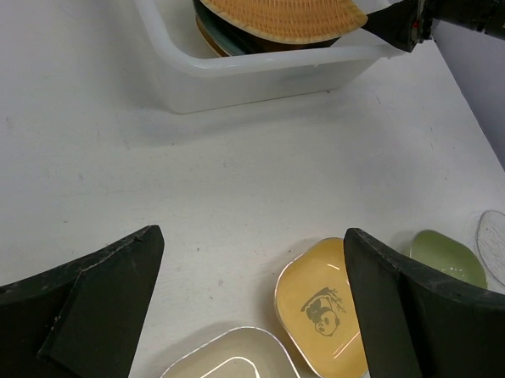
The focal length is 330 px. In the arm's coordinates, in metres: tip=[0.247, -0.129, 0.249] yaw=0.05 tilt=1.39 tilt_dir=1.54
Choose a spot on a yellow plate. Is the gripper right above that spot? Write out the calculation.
Yellow plate: at (325, 313)
Going straight down, the gripper lands at: (167, 310)
Offset right in the image ≈ 0.187 m
Offset up in the image ≈ 0.009 m
Image right, in the arm's axes = (cos(yaw), sin(yaw)) = (cos(0.05), sin(0.05)) = (0.999, 0.050)
Image up, in the arm's axes = (-sin(yaw), cos(yaw)) = (-0.050, 0.999)
Move = offset right × image right + offset up × image up = 0.187 × (0.999, 0.050) + 0.009 × (-0.050, 0.999) = (0.186, 0.018) m
New position = tip + move = (0.247, -0.129) + (0.186, 0.018) = (0.433, -0.111) m
Distance to move = √(0.186² + 0.018²) = 0.187 m
Lined up (within 0.02 m)? 0.187 ≥ 0.02, so no
